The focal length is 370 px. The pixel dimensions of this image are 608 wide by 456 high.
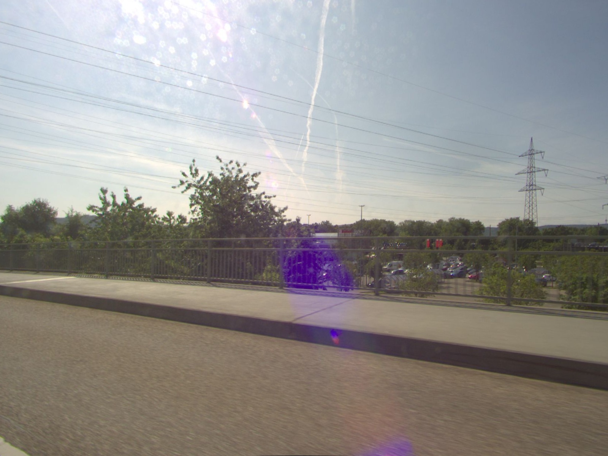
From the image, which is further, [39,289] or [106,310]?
[39,289]

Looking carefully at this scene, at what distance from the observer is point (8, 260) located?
56.7 ft

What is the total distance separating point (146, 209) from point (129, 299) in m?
14.3

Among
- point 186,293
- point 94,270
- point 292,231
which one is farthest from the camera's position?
point 292,231

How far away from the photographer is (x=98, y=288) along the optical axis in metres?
9.64

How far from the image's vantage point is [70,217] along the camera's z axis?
75.8ft

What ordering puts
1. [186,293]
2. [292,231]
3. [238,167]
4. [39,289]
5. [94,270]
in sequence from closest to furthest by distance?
1. [186,293]
2. [39,289]
3. [94,270]
4. [292,231]
5. [238,167]

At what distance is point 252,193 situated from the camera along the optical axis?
911 inches

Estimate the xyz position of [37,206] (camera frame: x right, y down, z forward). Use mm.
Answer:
(-16258, -1253, 22396)

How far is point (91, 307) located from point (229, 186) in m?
11.2

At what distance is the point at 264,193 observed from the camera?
23.6 metres

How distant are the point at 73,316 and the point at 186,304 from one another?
93.5 inches

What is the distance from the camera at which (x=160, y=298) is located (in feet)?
25.9

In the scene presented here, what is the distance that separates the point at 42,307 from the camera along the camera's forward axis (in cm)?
834

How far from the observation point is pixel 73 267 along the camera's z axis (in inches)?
566

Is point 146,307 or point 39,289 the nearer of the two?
point 146,307

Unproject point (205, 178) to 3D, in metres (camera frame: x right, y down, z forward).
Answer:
(-5.74, -2.75, 21.38)

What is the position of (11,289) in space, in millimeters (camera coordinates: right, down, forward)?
(-8279, 1675, 10351)

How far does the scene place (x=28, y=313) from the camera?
25.4ft

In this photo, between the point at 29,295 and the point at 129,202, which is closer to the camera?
the point at 29,295

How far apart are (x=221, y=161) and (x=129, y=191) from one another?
17.3 ft

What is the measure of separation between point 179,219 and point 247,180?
36.2ft

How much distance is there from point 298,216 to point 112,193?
11.8 metres
